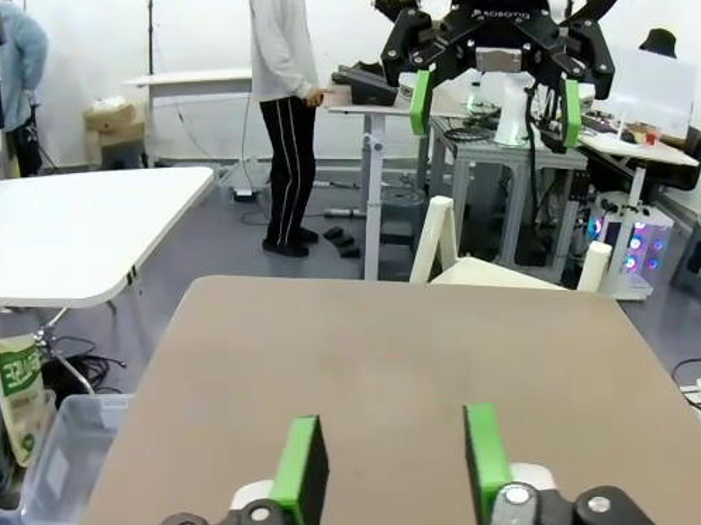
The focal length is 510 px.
[request] In this picture, how far from the camera is pixel 180,28, in m?
[reply] 3.27 m
[request] Say how far pixel 265,225 is from pixel 301,76. [m]
[reply] 1.21 m
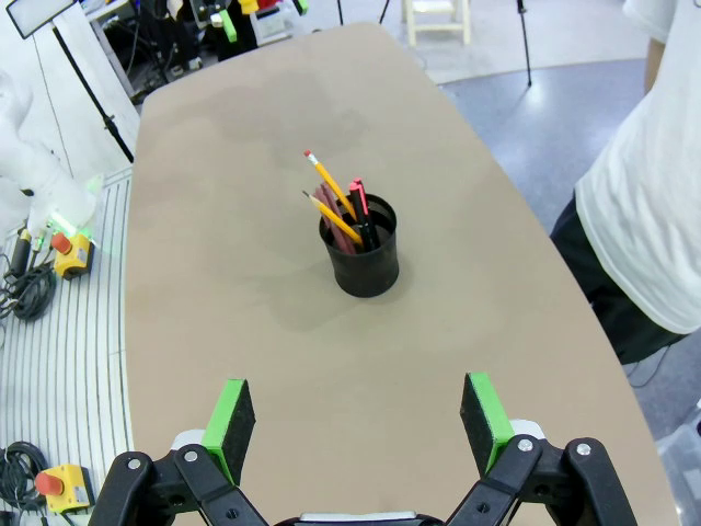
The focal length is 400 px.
[request] In this picture, how far from the camera is pixel 57,399, in m?
[reply] 0.61 m
[request] Say how far pixel 577,390 is from pixel 57,399. [m]
[reply] 0.87 m
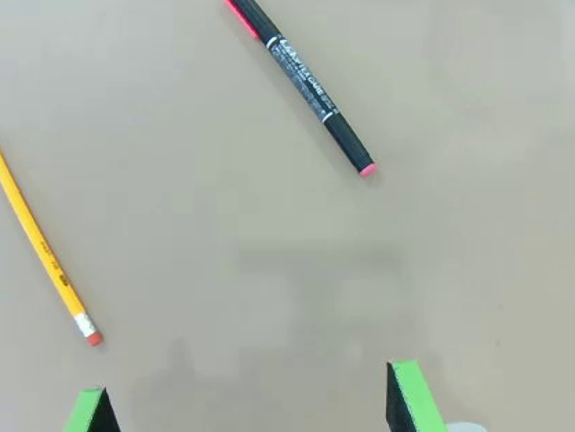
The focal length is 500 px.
[request] In this picture, how far from the camera is pixel 448,289, in m?
[reply] 0.24 m
[request] Say how far pixel 19,376 is from pixel 275,130. [m]
[reply] 0.20 m
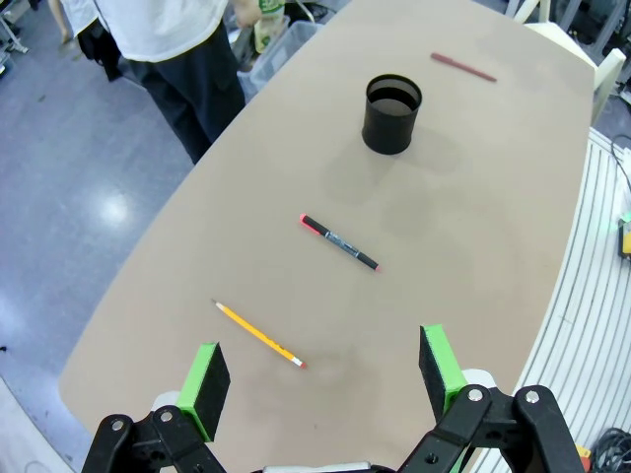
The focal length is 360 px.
[request] In this picture, how far from the camera is pixel 214,194, in m?
[reply] 0.55 m
[request] Say how far pixel 64,217 is from pixel 369,322. [m]
[reply] 1.94 m
